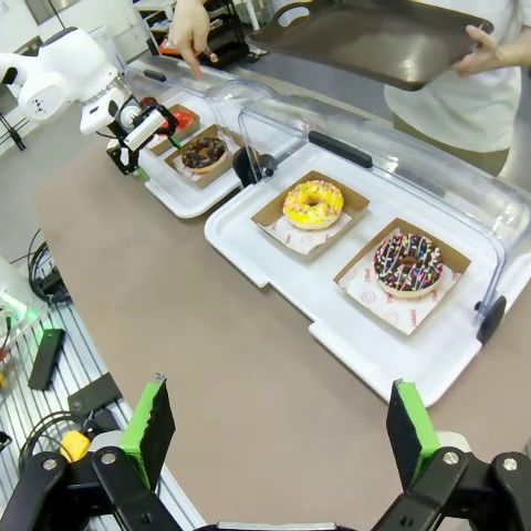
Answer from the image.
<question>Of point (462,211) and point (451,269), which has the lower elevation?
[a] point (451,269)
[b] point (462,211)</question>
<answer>a</answer>
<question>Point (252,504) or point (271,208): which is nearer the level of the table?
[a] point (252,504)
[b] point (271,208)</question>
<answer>a</answer>
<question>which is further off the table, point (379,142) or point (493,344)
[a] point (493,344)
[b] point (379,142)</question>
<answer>b</answer>
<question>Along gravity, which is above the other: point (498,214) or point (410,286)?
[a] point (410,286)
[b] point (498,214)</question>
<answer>b</answer>
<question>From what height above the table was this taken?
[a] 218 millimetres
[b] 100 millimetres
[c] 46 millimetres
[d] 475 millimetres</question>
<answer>d</answer>
